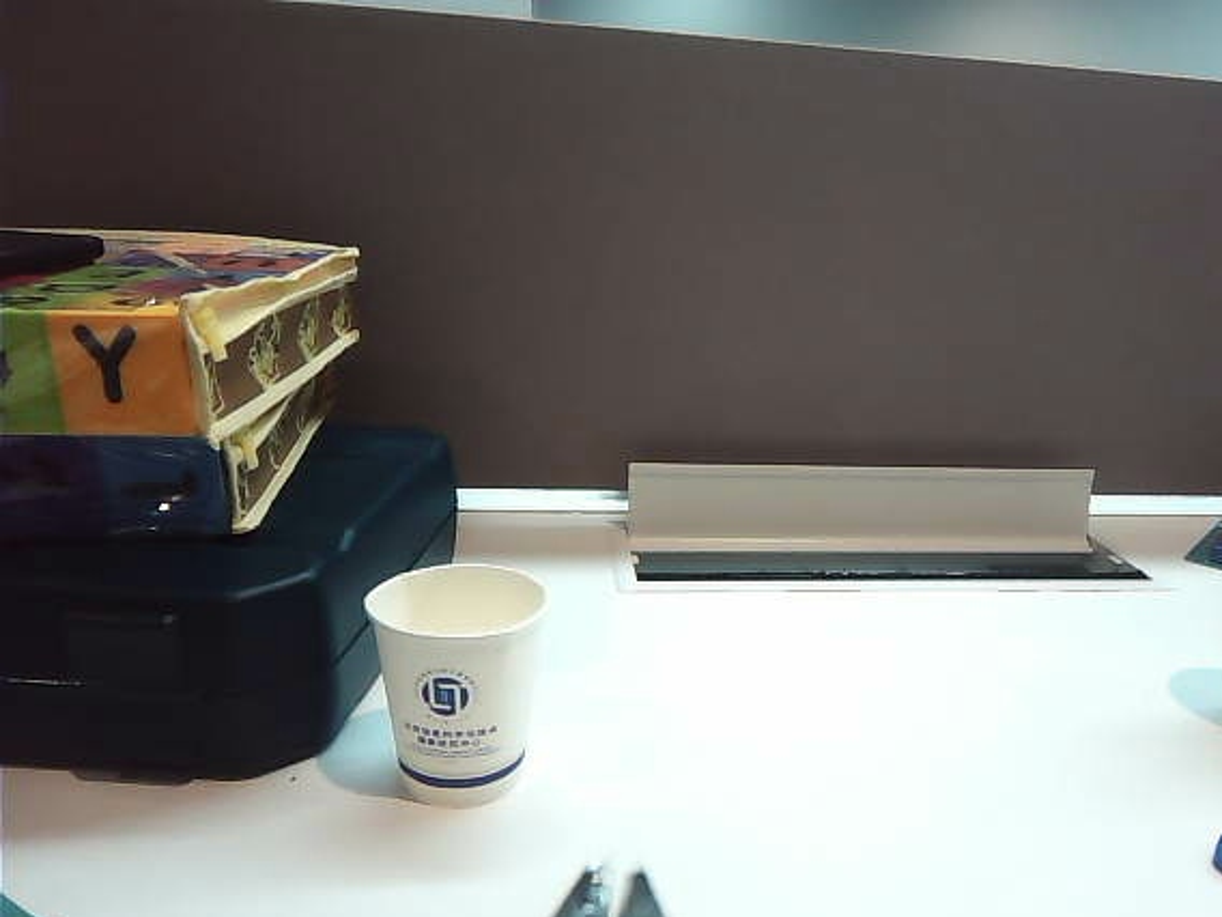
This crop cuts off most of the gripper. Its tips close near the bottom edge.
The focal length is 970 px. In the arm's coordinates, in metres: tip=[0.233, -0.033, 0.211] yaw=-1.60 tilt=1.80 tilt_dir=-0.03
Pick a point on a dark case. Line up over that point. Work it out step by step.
Dark case: at (196, 625)
Going straight down, the gripper lands: below the picture
Gap right in the picture ≈ -0.198 m
Gap up in the picture ≈ 0.289 m
Picture right, in the arm's axes = (cos(yaw), sin(yaw)) = (cos(-1.60), sin(-1.60)) = (-0.029, -1.000)
Picture up, in the arm's axes = (-sin(yaw), cos(yaw)) = (1.000, -0.029)
Move = gap right * picture right + gap up * picture up = -0.198 * (-0.029, -1.000) + 0.289 * (1.000, -0.029) = (0.295, 0.190) m
New position = tip + move = (0.233, -0.033) + (0.295, 0.190) = (0.528, 0.157) m
Length of the move = sqrt(0.295^2 + 0.190^2) = 0.351 m
Already lined up (within 0.02 m)? 0.351 >= 0.02, so no
